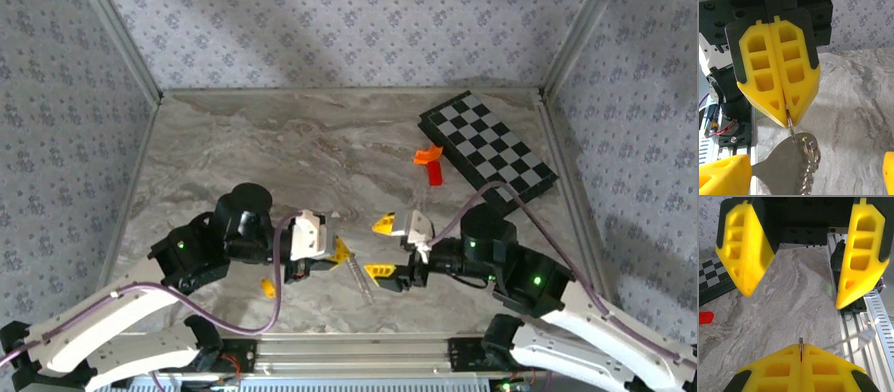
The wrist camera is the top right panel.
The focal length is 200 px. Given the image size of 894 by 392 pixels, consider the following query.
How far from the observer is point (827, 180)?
390mm

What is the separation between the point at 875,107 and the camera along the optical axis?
1.729 feet

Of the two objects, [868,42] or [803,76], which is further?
[868,42]

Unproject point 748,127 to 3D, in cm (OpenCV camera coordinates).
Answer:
(-11.3, 7.2, 48.5)

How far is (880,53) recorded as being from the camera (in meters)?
0.73

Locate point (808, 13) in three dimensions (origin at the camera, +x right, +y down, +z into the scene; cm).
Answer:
(0.7, -5.3, 12.1)

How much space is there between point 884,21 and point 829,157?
2.024 feet

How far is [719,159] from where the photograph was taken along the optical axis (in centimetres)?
43.4

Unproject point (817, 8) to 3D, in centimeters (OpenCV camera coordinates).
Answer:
(1.6, -6.9, 14.8)

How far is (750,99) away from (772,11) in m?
0.06

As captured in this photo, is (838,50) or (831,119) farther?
(838,50)

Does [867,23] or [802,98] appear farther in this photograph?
[867,23]

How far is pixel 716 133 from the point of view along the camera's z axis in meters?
0.46

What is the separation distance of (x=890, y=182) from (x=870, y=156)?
1.207 ft

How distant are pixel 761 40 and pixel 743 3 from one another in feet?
0.10

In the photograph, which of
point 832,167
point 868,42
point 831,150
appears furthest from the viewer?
point 868,42

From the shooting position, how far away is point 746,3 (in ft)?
0.42

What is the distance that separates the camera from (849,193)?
0.37 m

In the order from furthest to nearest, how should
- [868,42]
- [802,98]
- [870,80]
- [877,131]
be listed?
[868,42], [870,80], [877,131], [802,98]

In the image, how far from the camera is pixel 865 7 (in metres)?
0.70

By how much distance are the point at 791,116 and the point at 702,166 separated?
5.2cm

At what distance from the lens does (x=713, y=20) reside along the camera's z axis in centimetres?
13.5
